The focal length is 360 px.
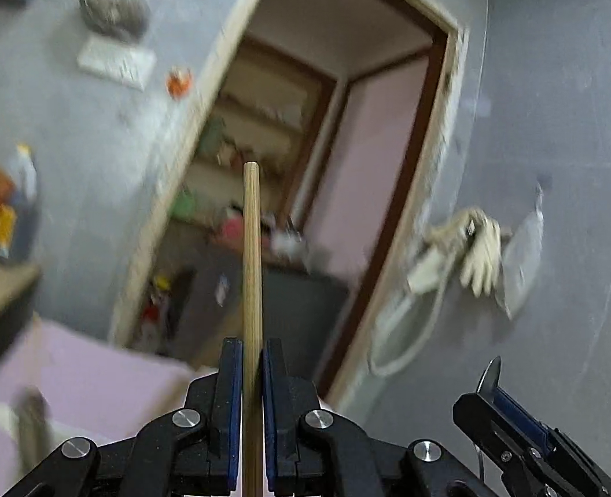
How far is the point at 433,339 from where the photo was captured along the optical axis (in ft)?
3.307

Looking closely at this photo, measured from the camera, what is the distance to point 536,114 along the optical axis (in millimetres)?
867

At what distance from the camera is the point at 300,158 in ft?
7.166

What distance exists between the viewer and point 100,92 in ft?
2.098

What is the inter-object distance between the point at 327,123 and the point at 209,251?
3.879ft

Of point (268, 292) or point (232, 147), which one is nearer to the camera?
point (268, 292)

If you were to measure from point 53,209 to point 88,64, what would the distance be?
34.4 centimetres

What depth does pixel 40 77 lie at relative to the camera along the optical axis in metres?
0.564

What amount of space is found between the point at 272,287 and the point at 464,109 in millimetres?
955

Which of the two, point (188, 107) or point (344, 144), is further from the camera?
point (344, 144)

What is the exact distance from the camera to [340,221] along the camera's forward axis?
1.775 meters

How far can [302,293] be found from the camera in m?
1.380

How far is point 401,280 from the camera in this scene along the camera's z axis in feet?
3.477

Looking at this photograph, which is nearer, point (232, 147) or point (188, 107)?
point (188, 107)

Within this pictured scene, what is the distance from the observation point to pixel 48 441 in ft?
0.426

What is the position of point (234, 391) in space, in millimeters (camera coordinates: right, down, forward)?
(-18, 38, 86)

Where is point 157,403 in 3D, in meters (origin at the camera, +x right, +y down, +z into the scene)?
(-0.180, 0.195, 0.385)

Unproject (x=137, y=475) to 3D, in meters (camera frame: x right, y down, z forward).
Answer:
(-0.031, 0.045, 0.054)

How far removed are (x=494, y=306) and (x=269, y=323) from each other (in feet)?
2.679

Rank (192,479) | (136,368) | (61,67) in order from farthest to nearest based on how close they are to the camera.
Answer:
(61,67)
(136,368)
(192,479)

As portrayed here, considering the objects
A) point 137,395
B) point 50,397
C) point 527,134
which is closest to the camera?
point 50,397

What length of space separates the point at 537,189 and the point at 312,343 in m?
1.039

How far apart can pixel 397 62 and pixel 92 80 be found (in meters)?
1.550
